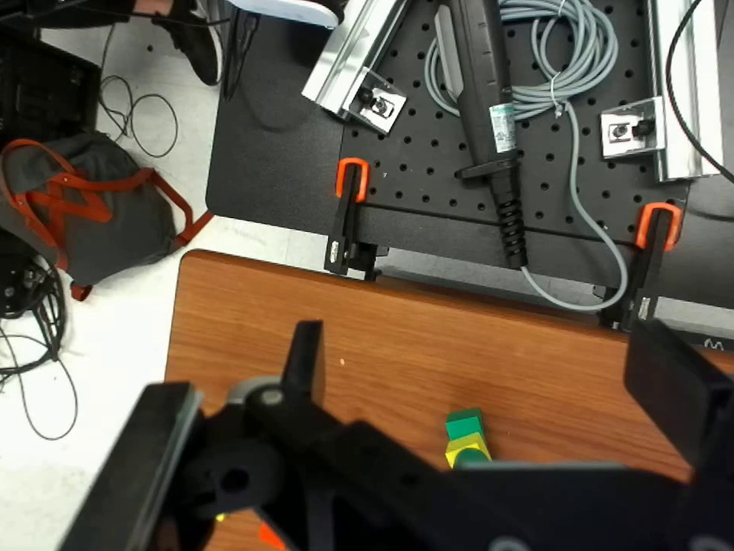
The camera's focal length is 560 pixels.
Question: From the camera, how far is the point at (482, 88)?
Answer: Measured from the camera, the point at (482, 88) is 47.6 centimeters away.

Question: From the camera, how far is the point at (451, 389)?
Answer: Measured from the camera, the point at (451, 389) is 51.7 centimeters away.

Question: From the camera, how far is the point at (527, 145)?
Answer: Measured from the camera, the point at (527, 145) is 50.7 centimeters away.

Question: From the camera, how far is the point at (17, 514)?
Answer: Measured from the camera, the point at (17, 514) is 160.9 centimeters away.

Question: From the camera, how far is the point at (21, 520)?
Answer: Measured from the camera, the point at (21, 520) is 160.7 centimeters away.

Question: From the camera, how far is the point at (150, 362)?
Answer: Measured from the camera, the point at (150, 362) is 145.6 centimeters away.

